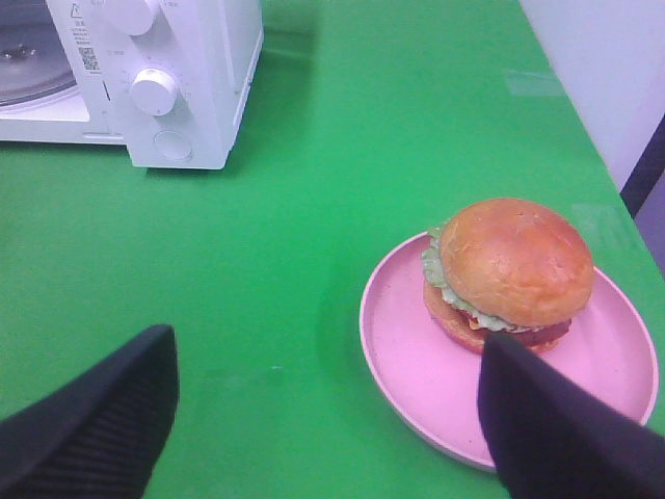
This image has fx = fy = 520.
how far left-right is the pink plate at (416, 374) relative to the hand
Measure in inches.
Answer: 2.5 inches right.
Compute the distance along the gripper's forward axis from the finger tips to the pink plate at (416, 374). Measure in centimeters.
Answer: 20.9 centimeters.
